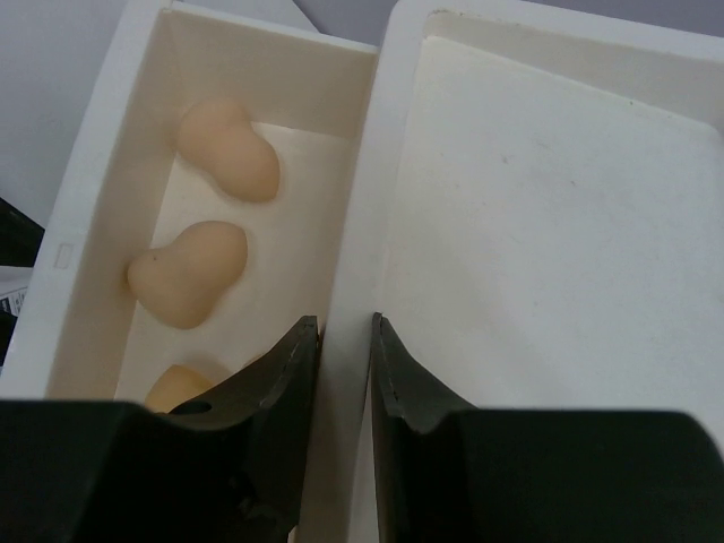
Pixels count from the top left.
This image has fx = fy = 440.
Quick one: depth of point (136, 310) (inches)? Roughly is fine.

8

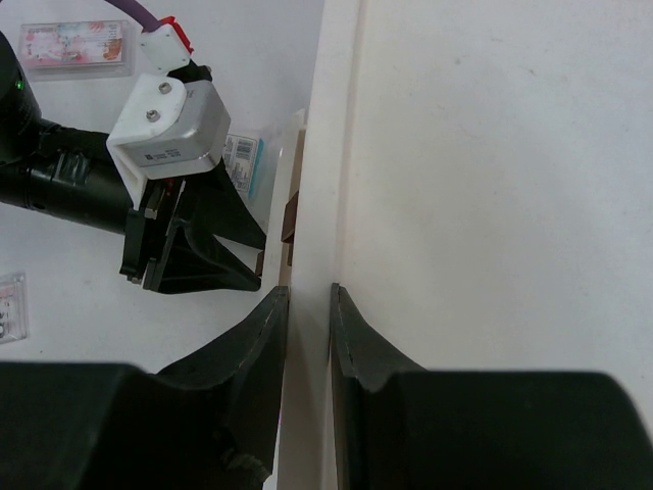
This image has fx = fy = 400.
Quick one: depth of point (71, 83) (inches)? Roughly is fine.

17

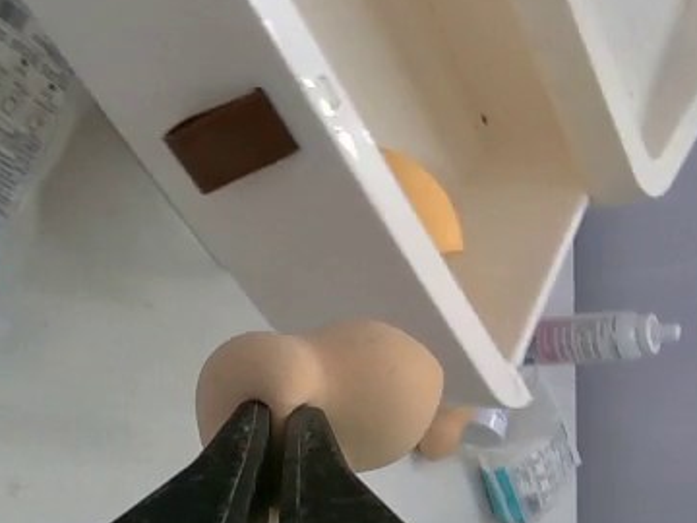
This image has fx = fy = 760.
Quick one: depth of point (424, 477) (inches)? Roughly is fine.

24

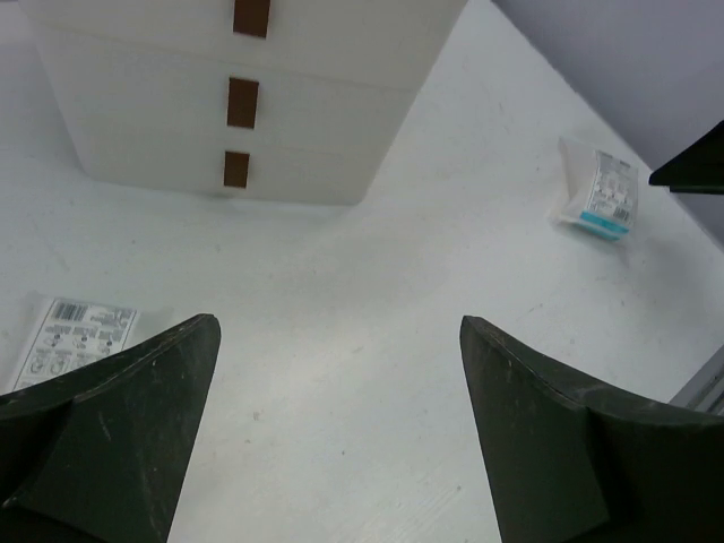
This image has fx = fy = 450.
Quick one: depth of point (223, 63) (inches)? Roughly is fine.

12

